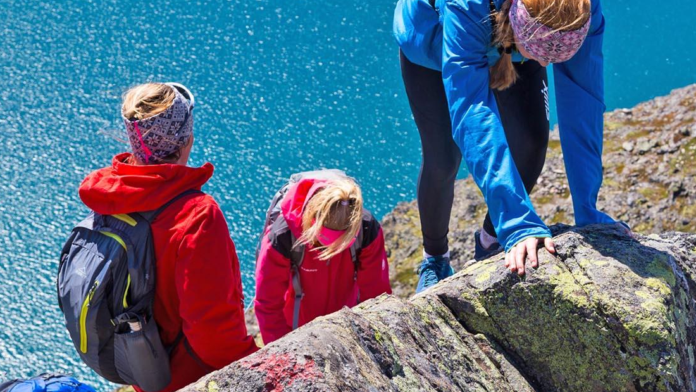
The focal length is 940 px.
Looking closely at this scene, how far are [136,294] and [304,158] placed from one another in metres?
49.5

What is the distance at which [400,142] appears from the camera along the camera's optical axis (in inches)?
2330

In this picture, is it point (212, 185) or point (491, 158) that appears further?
point (212, 185)

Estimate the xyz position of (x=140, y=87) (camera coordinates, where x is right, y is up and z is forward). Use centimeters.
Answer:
(-149, 79, 699)

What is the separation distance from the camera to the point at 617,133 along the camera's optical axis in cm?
5550

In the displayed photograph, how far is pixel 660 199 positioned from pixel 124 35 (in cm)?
4145

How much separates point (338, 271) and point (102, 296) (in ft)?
7.33

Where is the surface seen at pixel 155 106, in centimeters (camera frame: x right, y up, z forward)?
(-139, 65, 700)

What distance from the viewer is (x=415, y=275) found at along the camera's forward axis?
4031 centimetres

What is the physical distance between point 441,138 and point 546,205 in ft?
125

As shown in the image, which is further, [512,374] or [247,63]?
[247,63]

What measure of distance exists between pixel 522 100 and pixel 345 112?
5248cm

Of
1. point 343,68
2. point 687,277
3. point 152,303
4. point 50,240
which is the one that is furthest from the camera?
point 343,68

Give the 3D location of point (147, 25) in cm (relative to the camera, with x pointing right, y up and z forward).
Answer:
(-1466, 1258, 7076)

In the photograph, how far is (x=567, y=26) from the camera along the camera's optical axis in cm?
706

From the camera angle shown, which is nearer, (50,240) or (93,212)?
(93,212)

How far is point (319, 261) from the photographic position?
8.14 meters

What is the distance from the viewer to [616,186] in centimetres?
4884

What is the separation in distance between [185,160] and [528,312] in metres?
2.89

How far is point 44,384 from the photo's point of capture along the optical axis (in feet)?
24.3

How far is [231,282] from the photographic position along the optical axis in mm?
6958

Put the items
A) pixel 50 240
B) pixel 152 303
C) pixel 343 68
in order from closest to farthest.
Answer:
1. pixel 152 303
2. pixel 50 240
3. pixel 343 68

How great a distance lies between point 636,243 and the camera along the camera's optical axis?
7803mm
